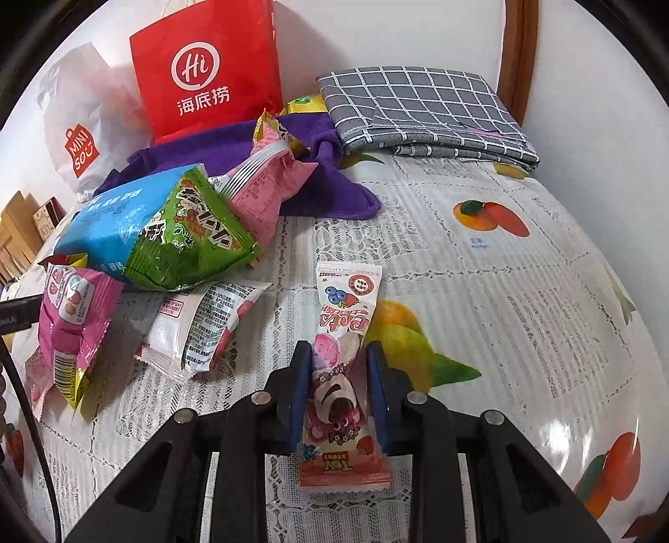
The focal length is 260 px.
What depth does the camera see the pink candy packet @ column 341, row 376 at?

Roughly 10.4 cm from the viewpoint.

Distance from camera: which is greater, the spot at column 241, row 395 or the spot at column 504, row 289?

The spot at column 504, row 289, it's more distant.

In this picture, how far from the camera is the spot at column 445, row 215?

The spot at column 445, row 215 sits about 20.0 cm away.

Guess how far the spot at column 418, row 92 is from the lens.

Approximately 32.9 cm.

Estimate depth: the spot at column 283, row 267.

Around 16.6 cm.

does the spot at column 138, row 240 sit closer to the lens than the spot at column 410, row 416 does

No

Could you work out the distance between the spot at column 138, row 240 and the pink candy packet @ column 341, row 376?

It comes to 11.9 cm.

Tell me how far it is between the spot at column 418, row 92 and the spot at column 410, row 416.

~45.7 cm

